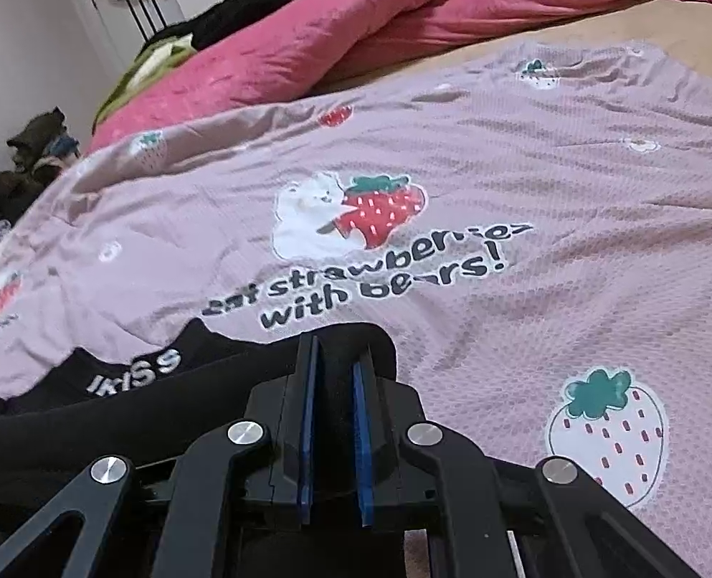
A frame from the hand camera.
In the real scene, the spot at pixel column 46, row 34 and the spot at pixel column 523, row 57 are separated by 3.09 m, point to point.
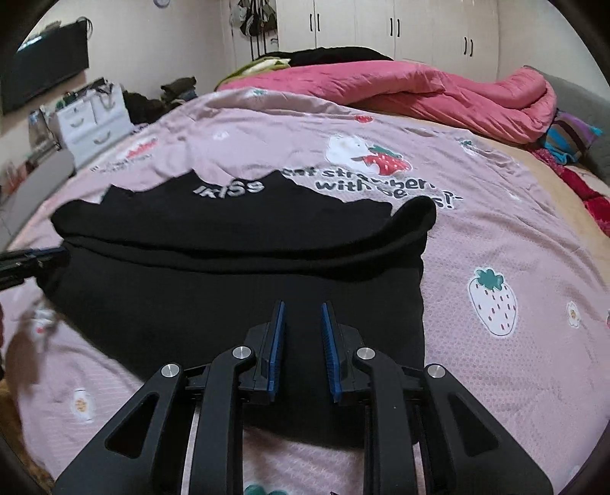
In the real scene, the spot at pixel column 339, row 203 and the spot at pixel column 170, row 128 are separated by 0.59 m, point to point.
